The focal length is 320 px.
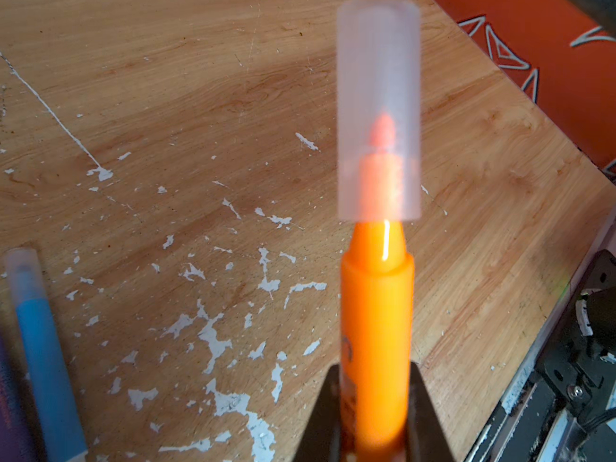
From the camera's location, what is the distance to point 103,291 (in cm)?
26.2

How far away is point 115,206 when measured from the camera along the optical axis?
0.285 m

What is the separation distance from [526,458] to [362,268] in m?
0.319

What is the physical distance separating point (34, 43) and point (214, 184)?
20.6 cm

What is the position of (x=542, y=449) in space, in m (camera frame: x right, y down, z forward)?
(0.205, 0.179, 0.262)

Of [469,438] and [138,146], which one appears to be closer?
[469,438]

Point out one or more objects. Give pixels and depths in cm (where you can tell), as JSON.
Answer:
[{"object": "clear cap", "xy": [379, 108]}, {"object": "orange pen", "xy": [376, 320], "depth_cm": 6.1}]

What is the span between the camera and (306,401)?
0.824 feet

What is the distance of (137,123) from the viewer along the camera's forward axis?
316 mm

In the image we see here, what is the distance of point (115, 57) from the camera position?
33.9 centimetres

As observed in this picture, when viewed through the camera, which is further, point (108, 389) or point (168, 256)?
point (168, 256)

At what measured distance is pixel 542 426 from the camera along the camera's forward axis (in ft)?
0.885

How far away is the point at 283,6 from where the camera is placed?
1.362ft

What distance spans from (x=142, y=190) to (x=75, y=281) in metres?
0.076

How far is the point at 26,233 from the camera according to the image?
27.0 centimetres

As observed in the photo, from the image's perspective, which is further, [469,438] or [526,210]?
[526,210]

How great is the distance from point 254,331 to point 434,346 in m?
0.154

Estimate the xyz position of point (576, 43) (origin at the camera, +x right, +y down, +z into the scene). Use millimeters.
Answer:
(431, -282, 419)
